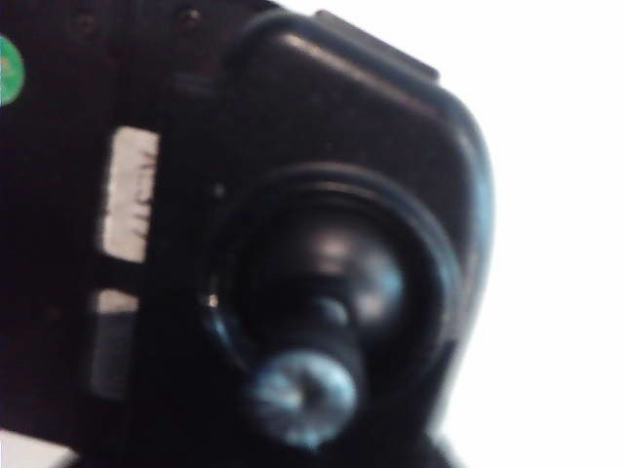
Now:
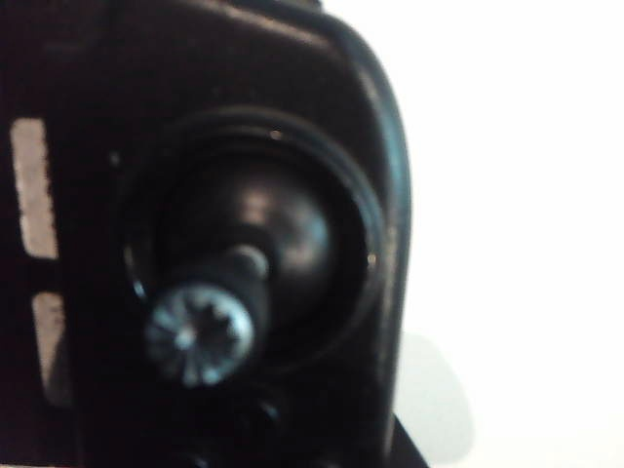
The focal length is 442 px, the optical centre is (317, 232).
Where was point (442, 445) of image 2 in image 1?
out of view
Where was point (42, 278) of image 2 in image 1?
moved
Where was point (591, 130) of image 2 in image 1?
out of view
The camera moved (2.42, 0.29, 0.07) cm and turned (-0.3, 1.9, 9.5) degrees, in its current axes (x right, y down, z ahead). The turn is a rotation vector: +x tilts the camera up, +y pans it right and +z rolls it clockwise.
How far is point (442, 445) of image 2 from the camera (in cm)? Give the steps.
Match in image 1: out of view, so can't triangulate
Estimated depth ~ 10.9 cm
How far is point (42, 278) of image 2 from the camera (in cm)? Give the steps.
Match in image 1: it moved, so can't triangulate
Estimated depth ~ 6.4 cm
